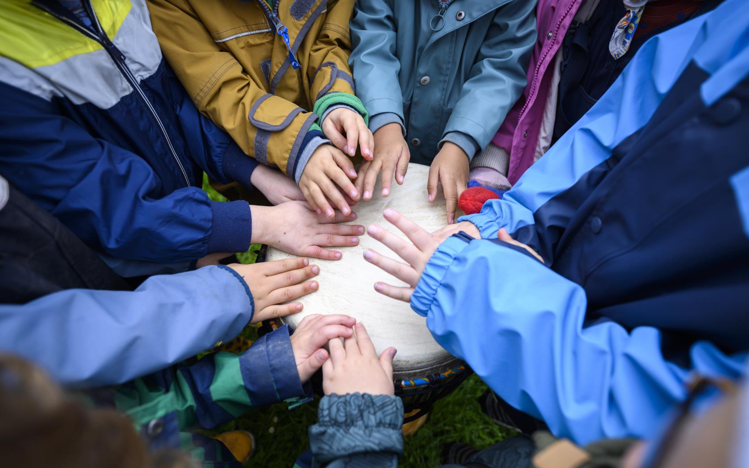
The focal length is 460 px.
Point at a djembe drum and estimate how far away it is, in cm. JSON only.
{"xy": [381, 310], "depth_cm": 60.3}
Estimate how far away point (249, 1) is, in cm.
73.1
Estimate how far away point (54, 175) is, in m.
0.569
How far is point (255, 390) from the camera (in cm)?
57.6
